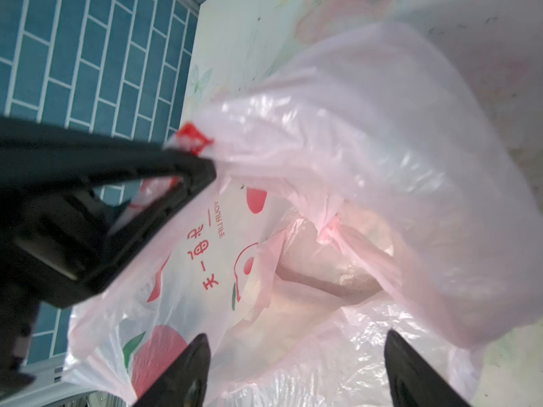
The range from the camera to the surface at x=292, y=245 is 36 cm.
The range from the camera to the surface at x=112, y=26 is 59 cm.
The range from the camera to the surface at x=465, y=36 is 24 cm.
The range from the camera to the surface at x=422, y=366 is 7 cm.
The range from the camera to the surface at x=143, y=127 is 66 cm.
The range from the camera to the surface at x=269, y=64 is 45 cm.
